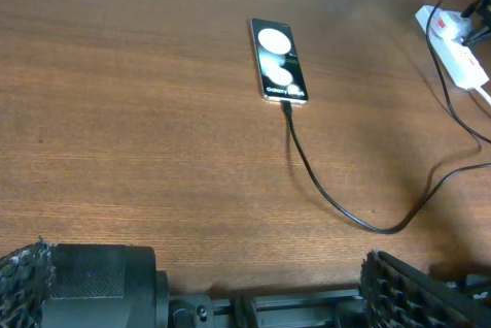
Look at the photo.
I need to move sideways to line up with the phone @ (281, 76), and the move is 10.2 cm right.
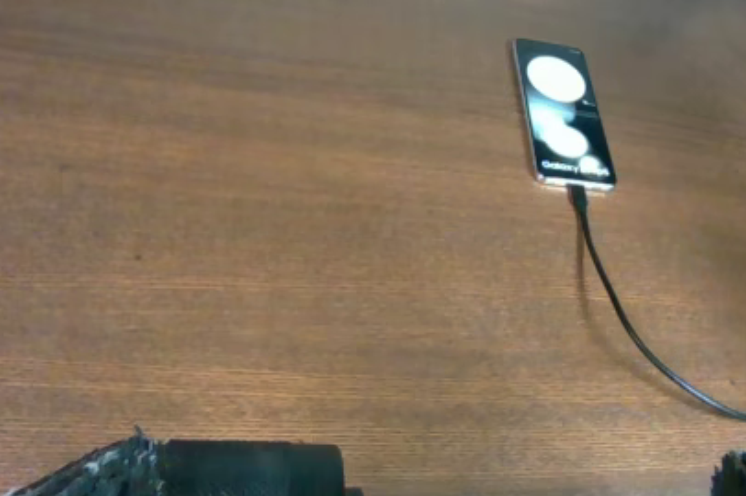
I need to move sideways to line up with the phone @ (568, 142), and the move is 10.2 cm right.
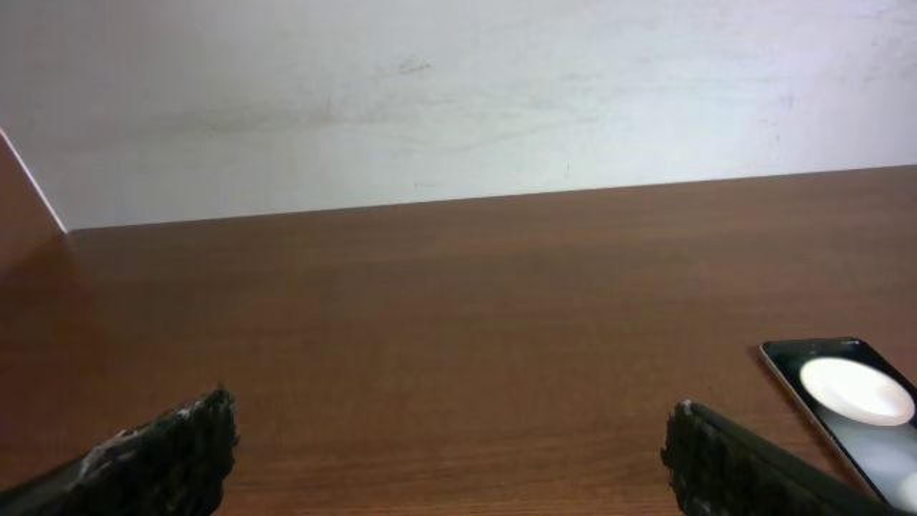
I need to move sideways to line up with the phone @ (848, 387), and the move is 24.9 cm right.
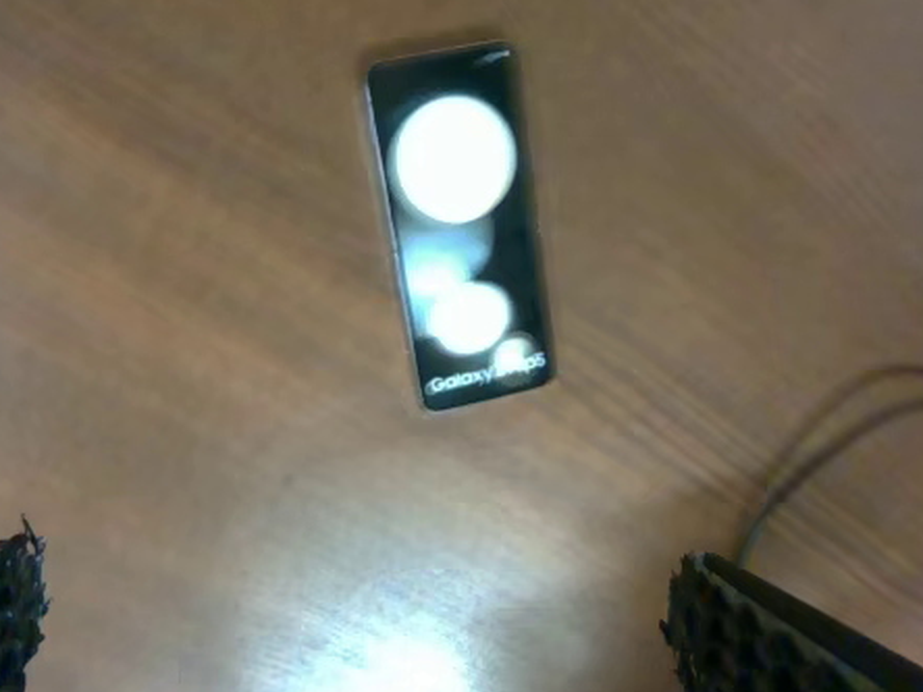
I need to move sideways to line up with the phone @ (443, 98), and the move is 3.4 cm right.
